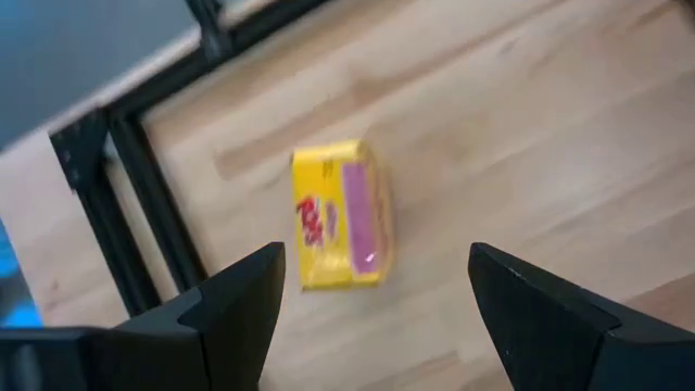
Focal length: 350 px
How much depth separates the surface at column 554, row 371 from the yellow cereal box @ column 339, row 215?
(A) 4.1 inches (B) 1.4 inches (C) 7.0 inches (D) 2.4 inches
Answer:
A
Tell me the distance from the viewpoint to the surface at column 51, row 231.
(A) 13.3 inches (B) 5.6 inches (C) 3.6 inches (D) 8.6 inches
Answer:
A
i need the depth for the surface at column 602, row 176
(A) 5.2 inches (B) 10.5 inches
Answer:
B
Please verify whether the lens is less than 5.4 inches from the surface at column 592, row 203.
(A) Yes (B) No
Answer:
B
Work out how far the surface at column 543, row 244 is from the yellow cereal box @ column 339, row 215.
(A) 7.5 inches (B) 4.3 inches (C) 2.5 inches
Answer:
A
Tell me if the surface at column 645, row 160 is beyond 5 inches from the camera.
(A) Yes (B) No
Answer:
A
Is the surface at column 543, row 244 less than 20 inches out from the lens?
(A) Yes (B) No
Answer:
A
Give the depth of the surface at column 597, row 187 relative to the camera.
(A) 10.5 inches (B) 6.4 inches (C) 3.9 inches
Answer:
A
